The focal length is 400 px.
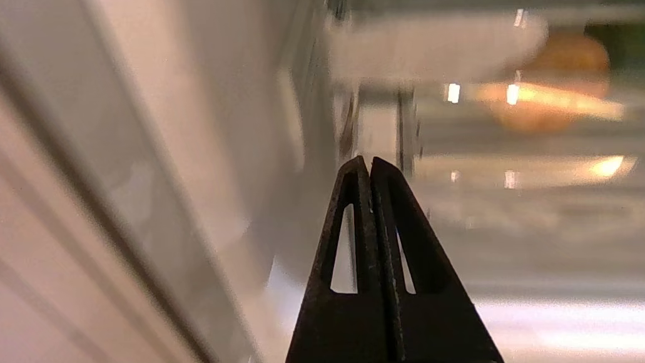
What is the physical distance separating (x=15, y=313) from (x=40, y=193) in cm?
12.9

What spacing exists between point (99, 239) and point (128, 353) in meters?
0.135

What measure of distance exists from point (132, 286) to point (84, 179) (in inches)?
3.36

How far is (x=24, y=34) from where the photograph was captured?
14.1 cm

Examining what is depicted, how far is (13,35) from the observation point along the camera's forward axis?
0.467ft

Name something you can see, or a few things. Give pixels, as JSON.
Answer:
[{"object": "round tan potato", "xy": [563, 66]}, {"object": "clear plastic fridge drawer", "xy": [495, 176]}]

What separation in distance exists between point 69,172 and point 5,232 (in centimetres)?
6.2

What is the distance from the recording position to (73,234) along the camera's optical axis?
0.199m

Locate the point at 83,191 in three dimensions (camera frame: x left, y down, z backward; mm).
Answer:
(105, 4, -179)

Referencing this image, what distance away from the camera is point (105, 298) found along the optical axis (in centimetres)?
24.2

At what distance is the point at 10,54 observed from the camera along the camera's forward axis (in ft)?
0.490

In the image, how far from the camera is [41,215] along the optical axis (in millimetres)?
190

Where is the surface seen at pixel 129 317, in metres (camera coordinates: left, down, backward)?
(0.122, 0.086, -0.258)

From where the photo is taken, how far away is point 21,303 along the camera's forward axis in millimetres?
249

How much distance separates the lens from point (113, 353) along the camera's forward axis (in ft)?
0.964
